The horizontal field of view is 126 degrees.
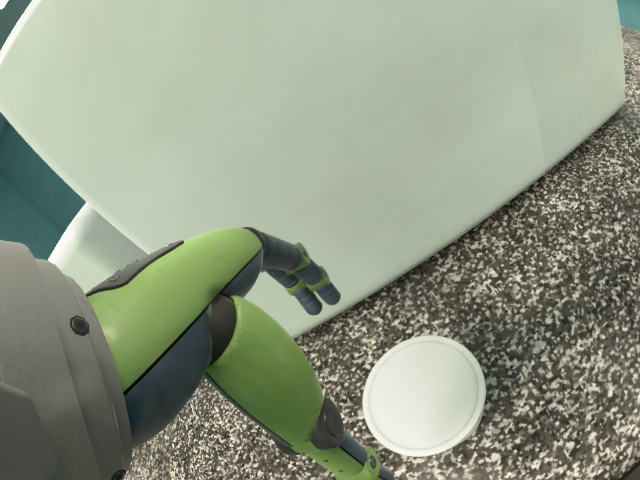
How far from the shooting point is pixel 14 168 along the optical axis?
98.25 inches

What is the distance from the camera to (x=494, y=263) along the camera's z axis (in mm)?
331

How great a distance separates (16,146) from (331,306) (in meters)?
4.940

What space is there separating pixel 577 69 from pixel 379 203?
356 mm

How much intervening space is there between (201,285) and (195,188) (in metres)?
0.200

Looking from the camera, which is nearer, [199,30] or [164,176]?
[199,30]

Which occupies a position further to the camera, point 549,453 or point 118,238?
point 118,238

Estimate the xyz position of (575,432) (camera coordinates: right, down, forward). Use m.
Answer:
(0.248, 0.187, 0.159)

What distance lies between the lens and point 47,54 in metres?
0.130

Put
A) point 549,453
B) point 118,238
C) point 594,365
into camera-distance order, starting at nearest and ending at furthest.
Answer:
point 549,453 < point 594,365 < point 118,238

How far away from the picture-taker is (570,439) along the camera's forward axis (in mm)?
158

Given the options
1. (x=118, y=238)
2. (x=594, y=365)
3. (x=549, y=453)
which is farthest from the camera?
(x=118, y=238)

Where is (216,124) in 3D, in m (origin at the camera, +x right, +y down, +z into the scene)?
(-0.085, -0.095, 0.218)

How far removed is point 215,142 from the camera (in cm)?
22.7

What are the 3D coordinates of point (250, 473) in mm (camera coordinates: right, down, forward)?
(-99, 333, 314)

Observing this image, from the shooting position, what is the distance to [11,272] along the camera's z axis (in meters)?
0.028

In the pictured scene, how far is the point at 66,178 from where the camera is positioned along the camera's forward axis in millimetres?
202

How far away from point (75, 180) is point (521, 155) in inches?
20.04

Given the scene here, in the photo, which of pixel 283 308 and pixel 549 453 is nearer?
pixel 549 453

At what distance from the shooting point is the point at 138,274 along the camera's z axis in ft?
0.216

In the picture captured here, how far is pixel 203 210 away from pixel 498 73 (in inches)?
13.27

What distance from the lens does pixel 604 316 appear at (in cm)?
20.4

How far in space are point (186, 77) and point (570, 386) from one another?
0.453 metres
